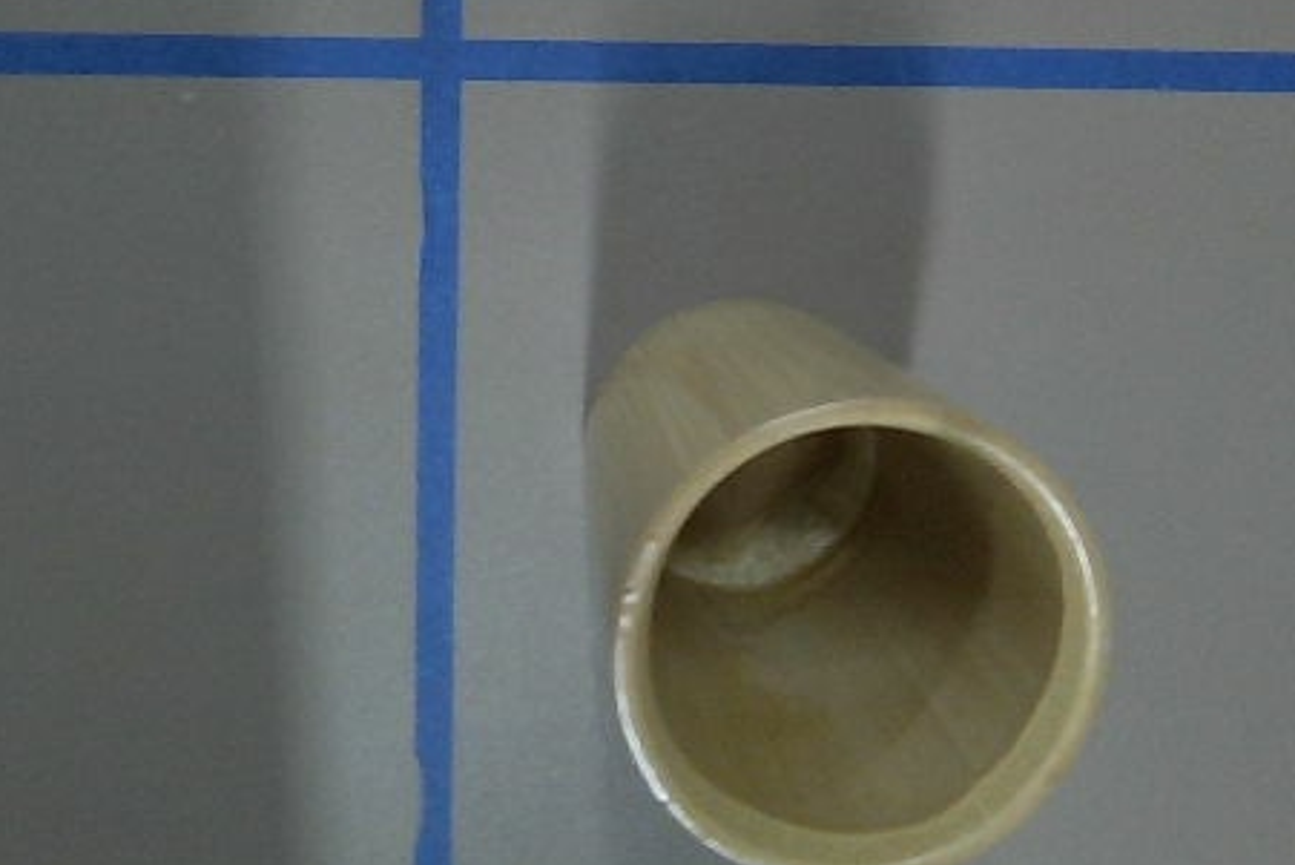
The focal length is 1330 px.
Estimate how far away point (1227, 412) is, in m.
0.349
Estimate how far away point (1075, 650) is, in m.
0.219
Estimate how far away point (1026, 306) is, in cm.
34.3
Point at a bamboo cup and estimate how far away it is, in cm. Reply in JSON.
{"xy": [854, 642], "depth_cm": 29.4}
